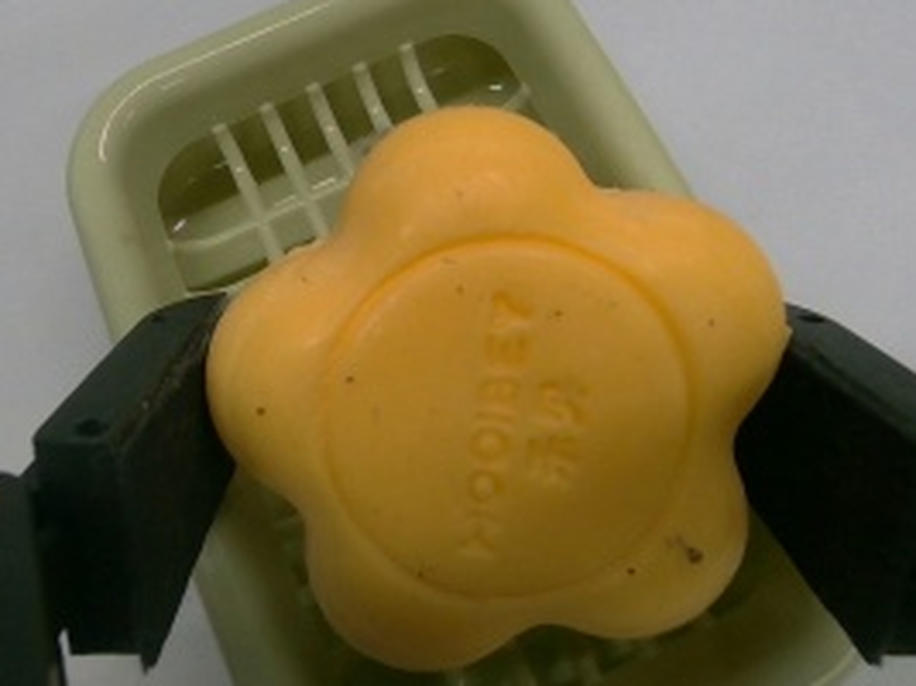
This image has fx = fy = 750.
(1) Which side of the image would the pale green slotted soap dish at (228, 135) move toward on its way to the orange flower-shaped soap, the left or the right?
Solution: right
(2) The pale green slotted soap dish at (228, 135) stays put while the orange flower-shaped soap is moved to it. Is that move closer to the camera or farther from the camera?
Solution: farther
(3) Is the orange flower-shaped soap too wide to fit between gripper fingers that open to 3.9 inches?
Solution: no
